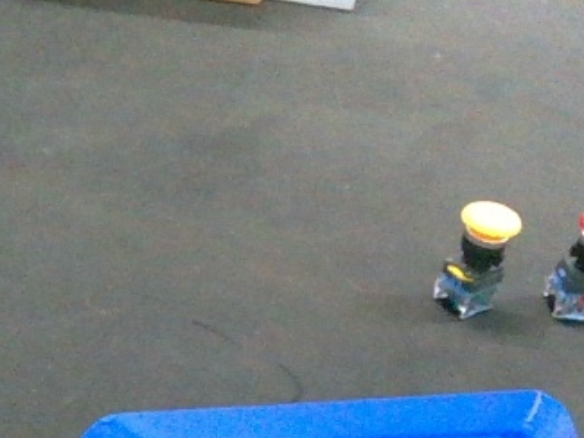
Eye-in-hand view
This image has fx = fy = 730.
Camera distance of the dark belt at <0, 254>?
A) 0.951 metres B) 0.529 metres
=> B
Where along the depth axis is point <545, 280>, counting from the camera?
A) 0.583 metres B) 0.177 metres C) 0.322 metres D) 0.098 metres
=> A
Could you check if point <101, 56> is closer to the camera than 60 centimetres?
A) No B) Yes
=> A
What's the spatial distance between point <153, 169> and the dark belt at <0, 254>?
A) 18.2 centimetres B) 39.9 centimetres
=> A
